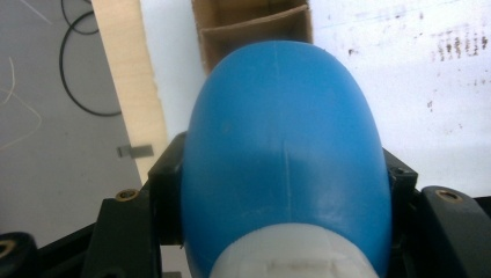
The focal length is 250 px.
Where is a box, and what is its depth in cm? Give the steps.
Pixel: (235, 31)
Edges: (198, 37), (310, 17)
Size in the image = sqrt((310 - 198)**2 + (37 - 17)**2) = 114 px
Actual size ~ 10.0 cm
Distance = focal length * actual size / size in the image = 250 * 10.0 / 114 = 21.9 cm
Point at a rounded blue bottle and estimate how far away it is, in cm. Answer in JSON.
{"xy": [275, 153], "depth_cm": 6.7}
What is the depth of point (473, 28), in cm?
34.8
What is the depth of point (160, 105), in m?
0.431
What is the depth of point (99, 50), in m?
1.066
